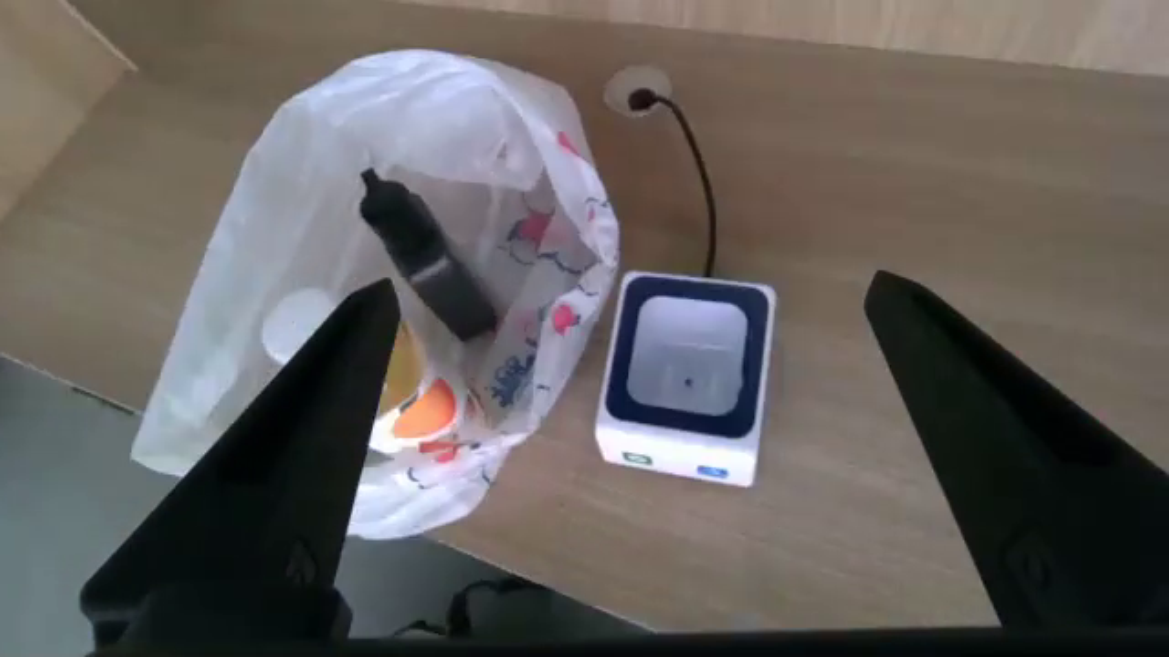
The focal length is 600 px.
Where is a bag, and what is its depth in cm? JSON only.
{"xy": [457, 125], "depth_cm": 43.2}
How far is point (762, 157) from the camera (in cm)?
46.4
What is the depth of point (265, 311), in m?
0.370
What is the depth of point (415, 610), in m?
1.059
